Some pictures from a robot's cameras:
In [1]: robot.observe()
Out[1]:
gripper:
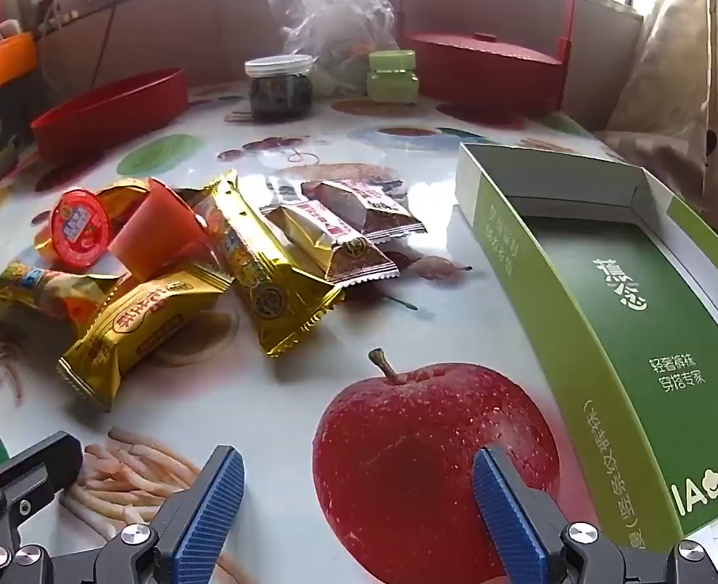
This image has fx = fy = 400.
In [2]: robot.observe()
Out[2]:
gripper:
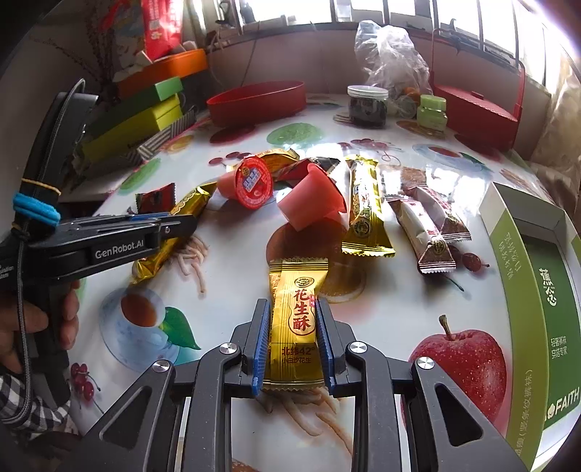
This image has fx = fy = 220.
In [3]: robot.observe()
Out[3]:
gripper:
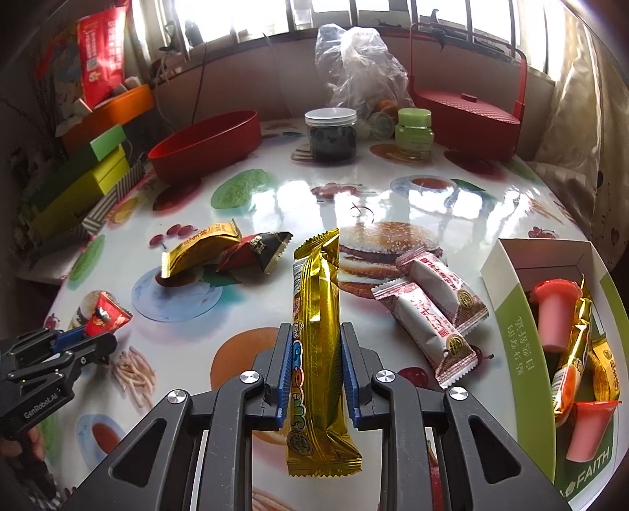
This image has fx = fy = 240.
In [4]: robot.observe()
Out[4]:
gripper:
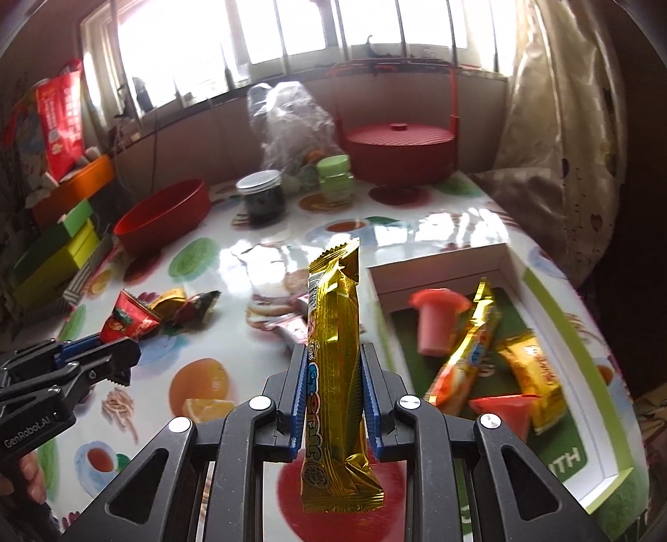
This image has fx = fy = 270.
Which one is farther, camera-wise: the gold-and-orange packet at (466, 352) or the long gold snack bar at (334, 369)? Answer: The gold-and-orange packet
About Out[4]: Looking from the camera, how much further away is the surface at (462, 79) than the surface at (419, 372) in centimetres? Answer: 30.8 cm
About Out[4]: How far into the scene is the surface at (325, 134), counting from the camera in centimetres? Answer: 43.2 cm
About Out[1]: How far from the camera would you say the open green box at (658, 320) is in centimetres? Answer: 16.3 cm
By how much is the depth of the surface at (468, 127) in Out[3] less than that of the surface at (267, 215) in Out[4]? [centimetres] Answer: 13.3 cm
